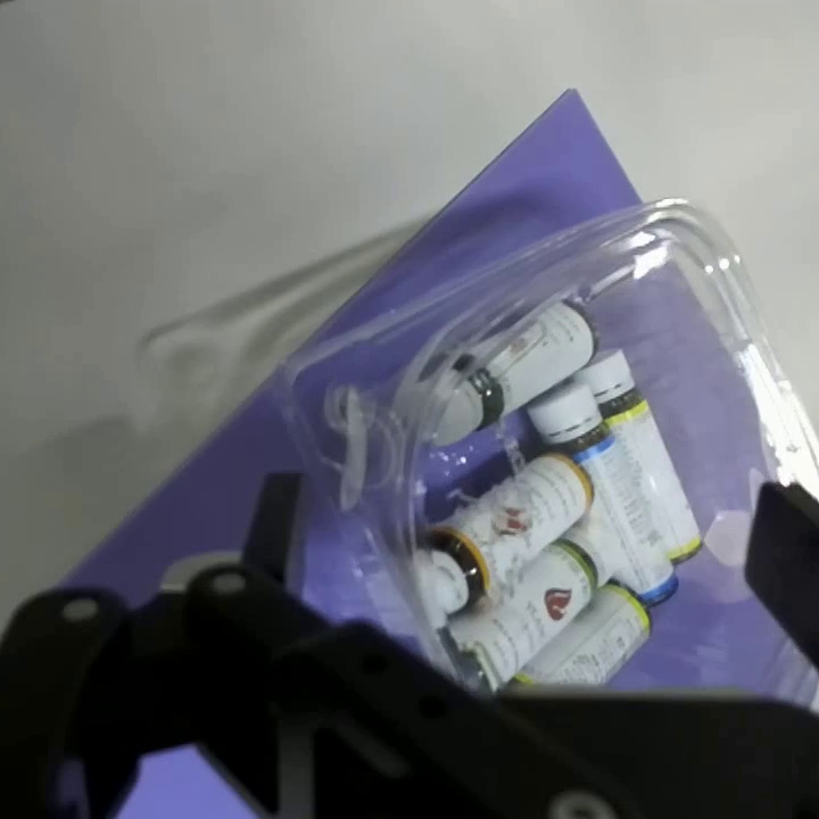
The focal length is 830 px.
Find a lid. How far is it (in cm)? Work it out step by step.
Location: (562, 411)
Endpoints: (536, 427), (594, 398)
Span in the image = √((594 − 536)² + (427 − 398)²) = 65 px
True span ≈ 2.1 cm
Distance = focal length × true span ÷ span in the image = 830 × 2.1 ÷ 65 = 26.8 cm
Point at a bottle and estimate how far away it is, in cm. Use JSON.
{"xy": [628, 416], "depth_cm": 27.9}
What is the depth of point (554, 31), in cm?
34.7
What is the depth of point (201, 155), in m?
0.233
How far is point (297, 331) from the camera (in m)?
0.242
